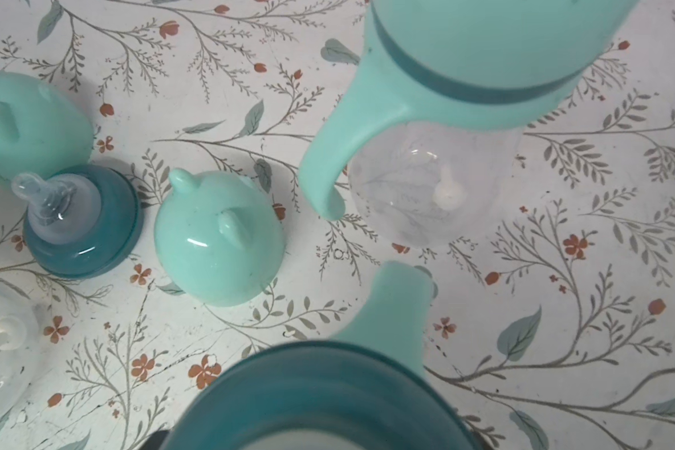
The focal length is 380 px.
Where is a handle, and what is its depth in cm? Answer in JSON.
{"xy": [371, 108], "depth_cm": 11.9}
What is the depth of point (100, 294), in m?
0.228
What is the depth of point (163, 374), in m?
0.211
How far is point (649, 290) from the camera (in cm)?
20.7
